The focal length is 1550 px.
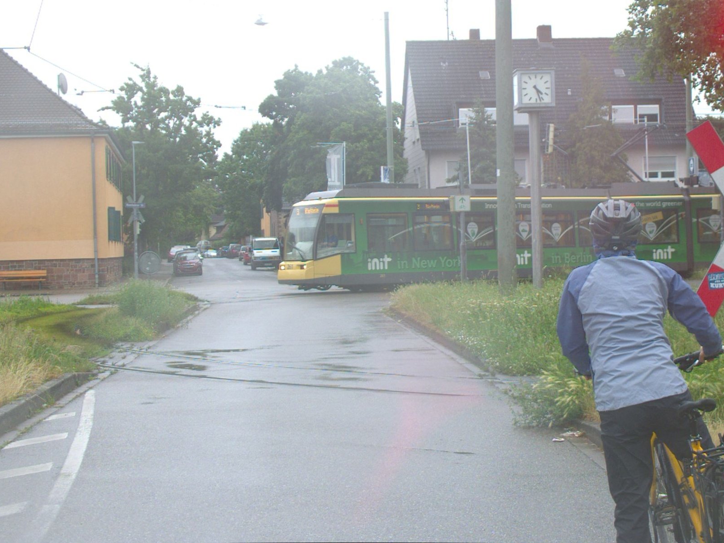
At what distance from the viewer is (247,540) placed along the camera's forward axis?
26.3ft

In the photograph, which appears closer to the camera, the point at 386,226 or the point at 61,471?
the point at 61,471

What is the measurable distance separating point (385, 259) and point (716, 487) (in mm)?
43445

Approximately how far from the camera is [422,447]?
11206 mm

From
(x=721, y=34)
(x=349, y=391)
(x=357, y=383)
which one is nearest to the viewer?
(x=349, y=391)

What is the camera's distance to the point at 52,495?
9250 mm

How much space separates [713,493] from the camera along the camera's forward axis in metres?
5.86

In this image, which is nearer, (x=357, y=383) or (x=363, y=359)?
(x=357, y=383)

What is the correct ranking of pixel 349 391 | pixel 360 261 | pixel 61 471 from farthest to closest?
pixel 360 261 > pixel 349 391 > pixel 61 471

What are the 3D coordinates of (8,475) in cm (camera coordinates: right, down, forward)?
(-226, 129, 988)

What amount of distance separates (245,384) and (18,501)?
7518 millimetres

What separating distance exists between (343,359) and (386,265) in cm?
2961

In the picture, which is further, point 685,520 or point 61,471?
point 61,471

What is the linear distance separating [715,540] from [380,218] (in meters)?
43.2

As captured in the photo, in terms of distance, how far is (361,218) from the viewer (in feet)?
161

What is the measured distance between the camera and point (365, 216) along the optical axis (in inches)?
1928

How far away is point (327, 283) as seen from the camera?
48905 mm

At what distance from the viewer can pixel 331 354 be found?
68.6 feet

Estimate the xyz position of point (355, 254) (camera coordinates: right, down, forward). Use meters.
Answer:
(-0.19, -0.52, 48.74)

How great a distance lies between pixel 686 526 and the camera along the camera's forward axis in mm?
6114

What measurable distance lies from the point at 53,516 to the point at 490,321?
13924 millimetres

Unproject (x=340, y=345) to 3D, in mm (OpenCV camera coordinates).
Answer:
(-314, 1094, 22894)

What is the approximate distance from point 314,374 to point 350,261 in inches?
1220
